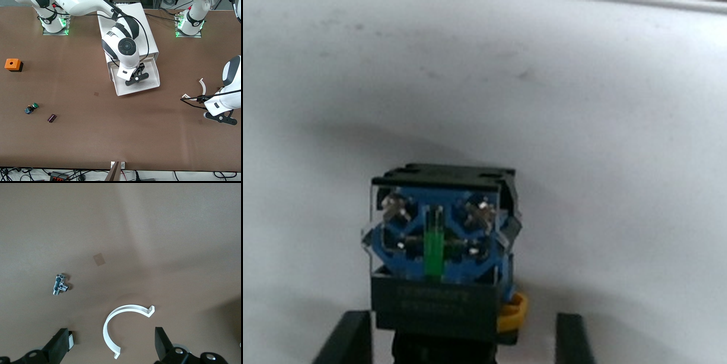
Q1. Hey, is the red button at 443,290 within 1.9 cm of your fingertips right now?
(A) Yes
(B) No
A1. B

